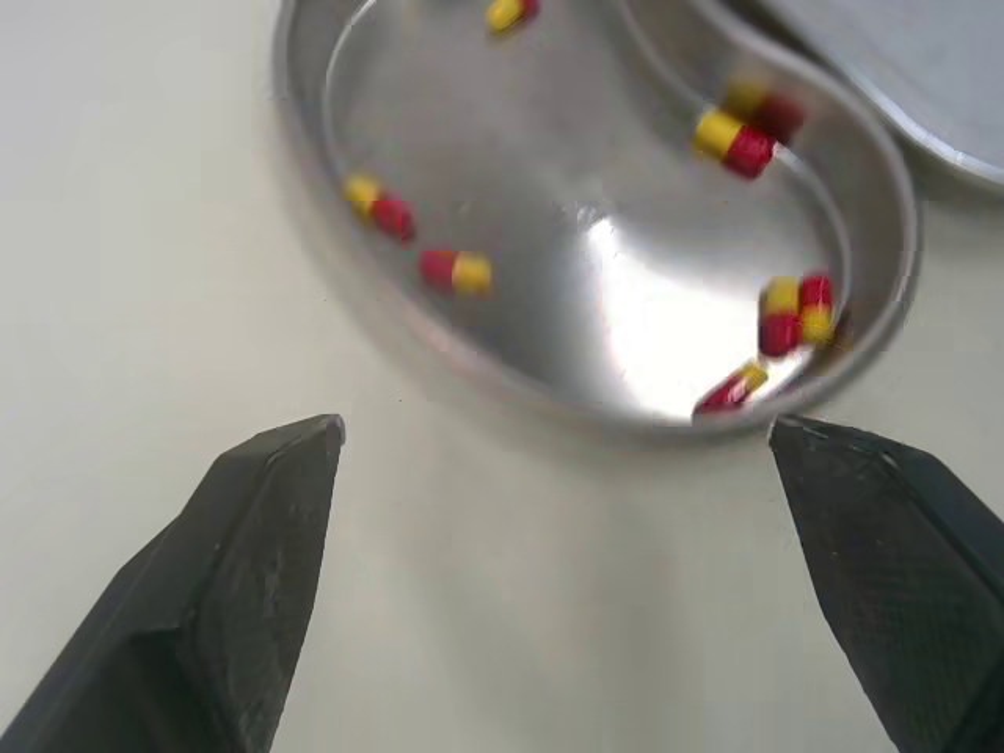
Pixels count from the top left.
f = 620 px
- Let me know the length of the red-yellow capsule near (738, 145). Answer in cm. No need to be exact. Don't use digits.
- two centimetres
